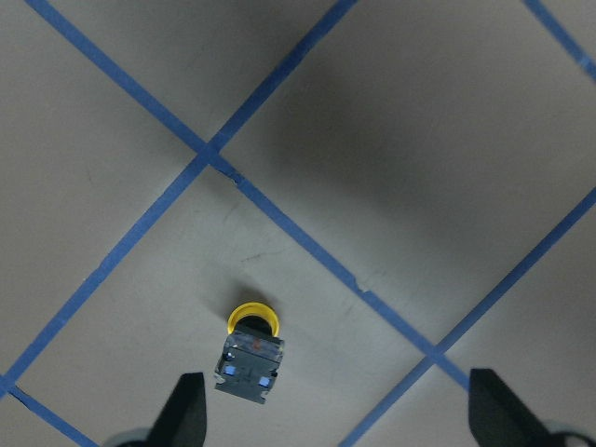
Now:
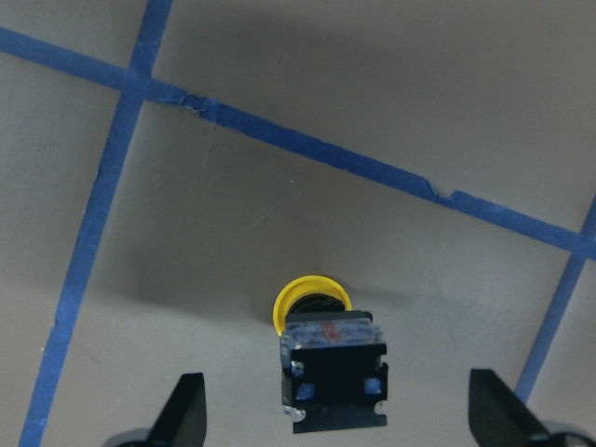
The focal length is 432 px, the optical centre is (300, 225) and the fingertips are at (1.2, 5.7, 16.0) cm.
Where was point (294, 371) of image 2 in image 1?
[228, 357]
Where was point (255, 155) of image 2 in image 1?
[258, 222]
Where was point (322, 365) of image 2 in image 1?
[244, 360]
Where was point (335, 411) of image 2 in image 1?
[240, 386]
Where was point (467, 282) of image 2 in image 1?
[355, 347]
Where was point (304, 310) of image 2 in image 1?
[248, 325]
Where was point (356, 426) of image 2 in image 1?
[247, 398]
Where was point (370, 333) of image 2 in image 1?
[276, 354]
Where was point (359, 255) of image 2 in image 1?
[296, 304]
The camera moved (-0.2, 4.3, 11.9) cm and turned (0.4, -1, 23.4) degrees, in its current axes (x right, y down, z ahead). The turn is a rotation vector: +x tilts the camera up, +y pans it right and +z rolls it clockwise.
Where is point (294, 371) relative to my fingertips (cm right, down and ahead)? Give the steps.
In image 1: (228, 357)
Lens distortion: small
With the camera's turn undone = (228, 357) rotated by (-0.4, 1, -23.4) degrees = (294, 376)
Parallax in y = 376 − 371 = 5 px, too small to triangulate
Depth ≈ 14.3 cm
Right of the camera = (x − centre x) × depth ÷ focal length = (294 − 300) × 14.3 ÷ 432 = -0.2 cm
Down from the camera = (y − centre y) × depth ÷ focal length = (371 − 225) × 14.3 ÷ 432 = 4.8 cm
From the fingertips = (right, down, depth) − fingertips = (-0.2, 4.8, 14.3) − (1.2, 5.7, 16.0) = (-1.4, -0.9, -1.7) cm
Between the fingers? maybe
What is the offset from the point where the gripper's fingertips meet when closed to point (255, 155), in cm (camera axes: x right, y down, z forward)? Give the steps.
In image 1: (258, 222)
Lens distortion: small
With the camera's turn undone = (258, 222) rotated by (-0.4, 1, -23.4) degrees = (268, 240)
Parallax in y = 240 − 155 = 85 px
Pixels from centre = 240 − 225 = 15 px
Depth = (focal length × move down − pixels from centre × move ahead) ÷ parallax = (432 × 4.3 − 15 × 11.9) ÷ 85 = (1857.6 − 178.5) ÷ 85 = 1679.1 ÷ 85 = 19.8 cm
Right of the camera = (x − centre x) × depth ÷ focal length = (255 − 300) × 19.8 ÷ 432 = -2.1 cm
Down from the camera = (y − centre y) × depth ÷ focal length = (155 − 225) × 19.8 ÷ 432 = -3.2 cm
From the fingertips = (right, down, depth) − fingertips = (-2.1, -3.2, 19.8) − (1.2, 5.7, 16.0) = (-3.3, -8.9, 3.8) cm
Between the fingers? no
